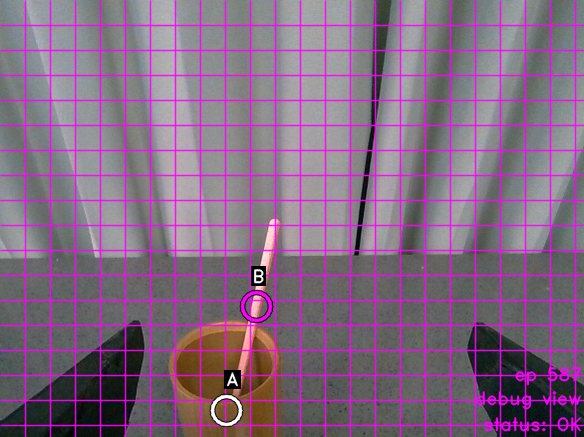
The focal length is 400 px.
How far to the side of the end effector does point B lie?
15 millimetres to the left
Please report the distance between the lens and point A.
about 265 millimetres
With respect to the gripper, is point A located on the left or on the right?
left
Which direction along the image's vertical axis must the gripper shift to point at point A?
down
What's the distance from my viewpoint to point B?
about 312 millimetres
